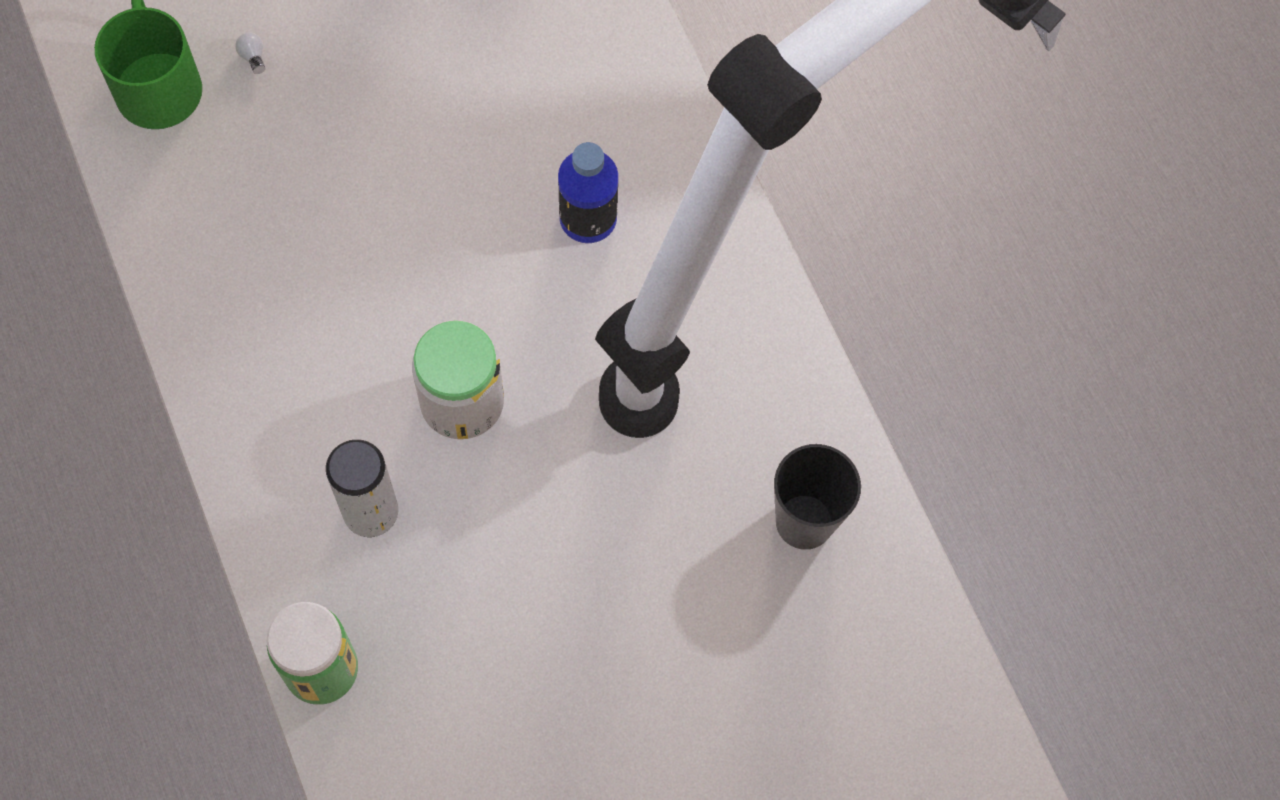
Depth estimate for the mug located at (148, 58), please. Answer in a sentence.
In camera coordinates, the mug located at (148, 58) has a depth of 1.98 metres.
What is the direct line distance between the can located at (362, 487) and the mug located at (148, 58)? Answer in a sentence.
The segment joining the can located at (362, 487) and the mug located at (148, 58) has a length of 0.59 metres.
Along the viewing direction, how far away is the jar located at (458, 380)? Answer in a sentence.
The range from the camera to the jar located at (458, 380) is 1.75 metres.
Need the farther of the can located at (362, 487) and the bulb located at (251, 51) from the camera. Answer in a sentence.
Between the can located at (362, 487) and the bulb located at (251, 51), the more distant from the lens is the bulb.
How far away does the spot at (568, 233) sit from the point where this was shot? Answer in a sentence.
The camera is separated from the spot at (568, 233) by 1.92 metres.
What depth does the camera see the spot at (1001, 28) at? Answer in a sentence.
The camera's distance to the spot at (1001, 28) comes out to 3.09 metres.
I'd like the distance from the camera to the spot at (826, 531). Answer in a sentence.
The depth of the spot at (826, 531) is 1.74 metres.
